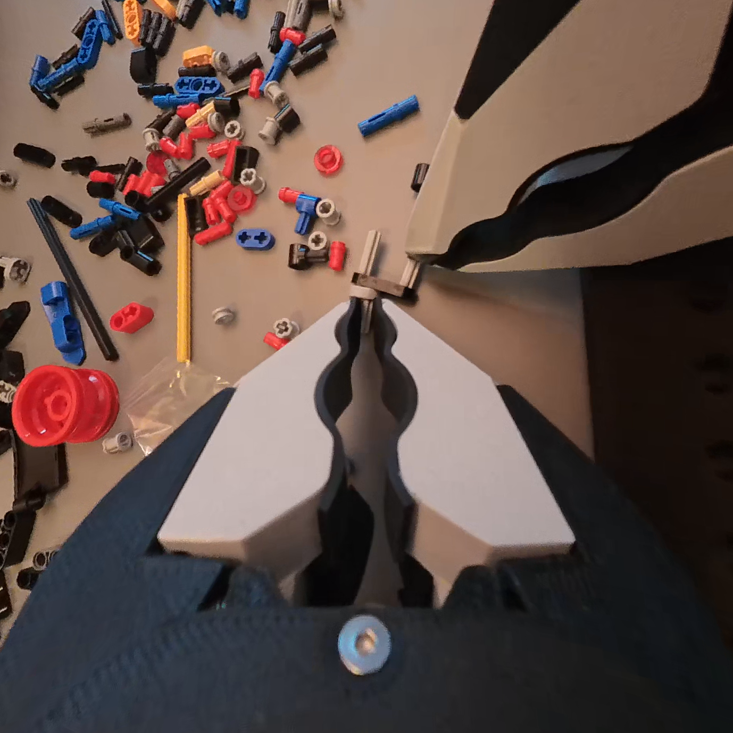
deeper of the spot at pixel (450,433) and the tiny assembly seen at (380,281)	the tiny assembly seen at (380,281)
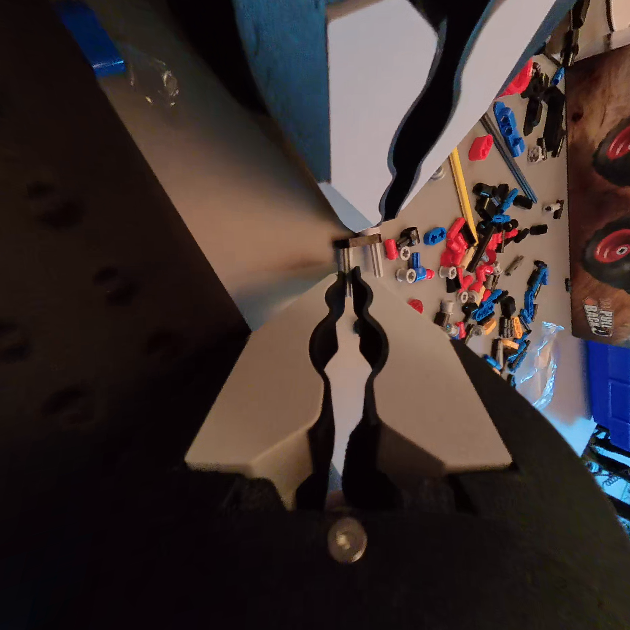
deeper of the spot at pixel (38,129) and the spot at pixel (599,517)	the spot at pixel (38,129)
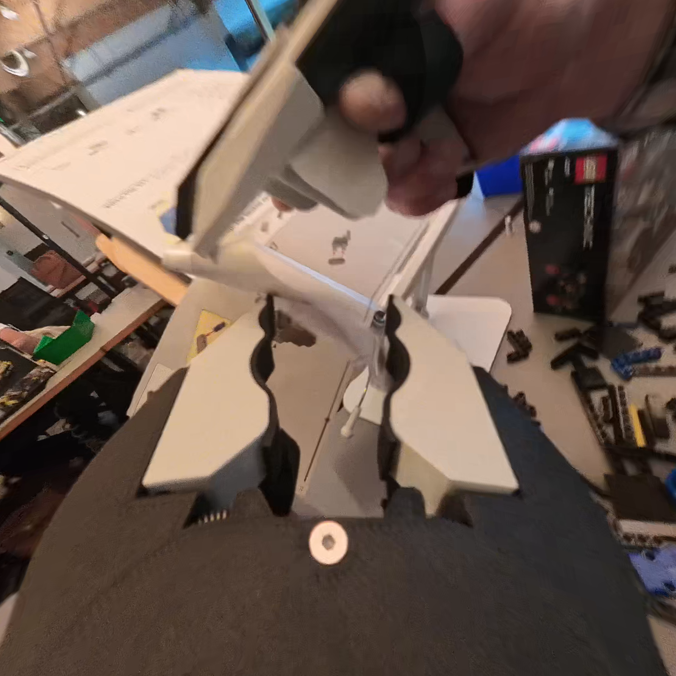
deeper of the white stand seen at (475,329) and the black lego box seen at (570,235)	the white stand
